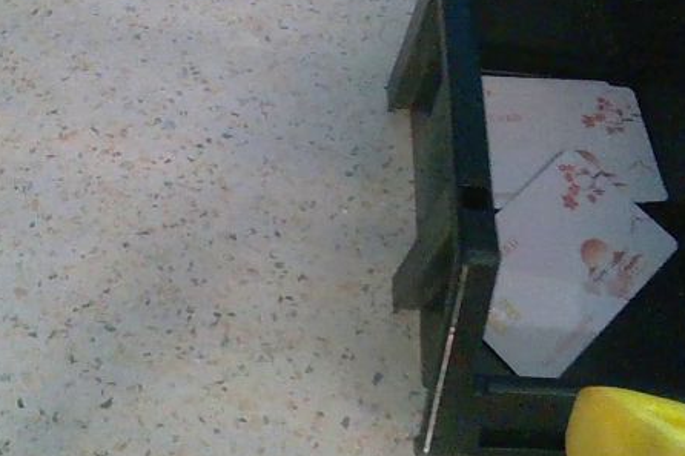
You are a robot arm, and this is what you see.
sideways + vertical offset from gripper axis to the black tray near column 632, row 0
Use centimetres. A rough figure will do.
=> Move the gripper 14cm right and 4cm up.
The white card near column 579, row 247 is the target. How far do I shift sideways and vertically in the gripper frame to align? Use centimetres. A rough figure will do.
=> It's 12cm right and 4cm down.
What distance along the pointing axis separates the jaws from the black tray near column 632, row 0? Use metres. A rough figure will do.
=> 0.17m forward.
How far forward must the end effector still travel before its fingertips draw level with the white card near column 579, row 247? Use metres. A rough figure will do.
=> It's 0.13m.
